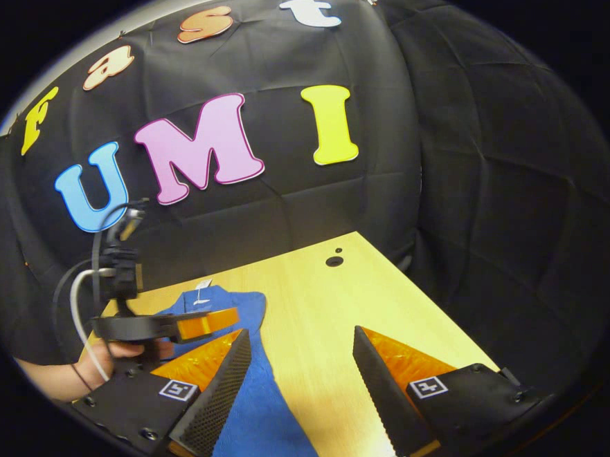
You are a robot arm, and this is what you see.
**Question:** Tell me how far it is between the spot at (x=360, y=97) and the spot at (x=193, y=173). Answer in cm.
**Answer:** Approx. 59.4 centimeters.

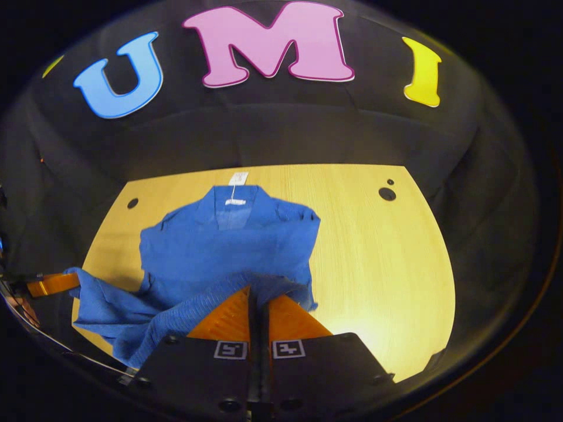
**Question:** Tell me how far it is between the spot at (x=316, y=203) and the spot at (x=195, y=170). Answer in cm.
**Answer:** Approx. 43.4 centimeters.

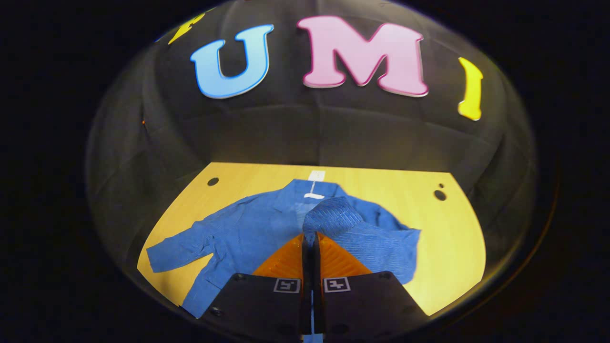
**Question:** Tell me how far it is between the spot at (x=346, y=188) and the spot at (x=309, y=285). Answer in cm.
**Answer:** Approx. 42.1 centimeters.

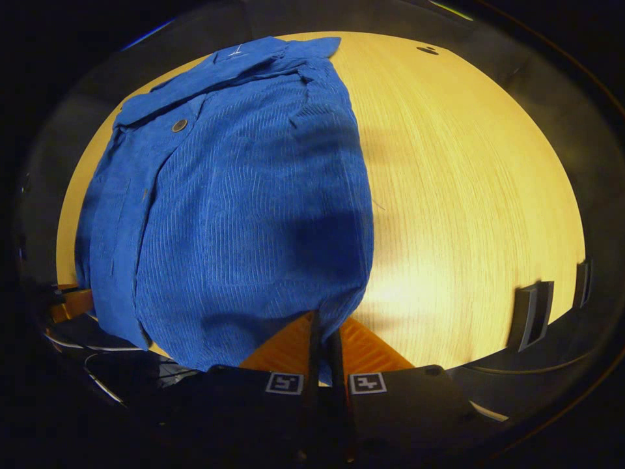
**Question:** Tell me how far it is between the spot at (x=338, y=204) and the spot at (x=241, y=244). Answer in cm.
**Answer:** Approx. 7.4 centimeters.

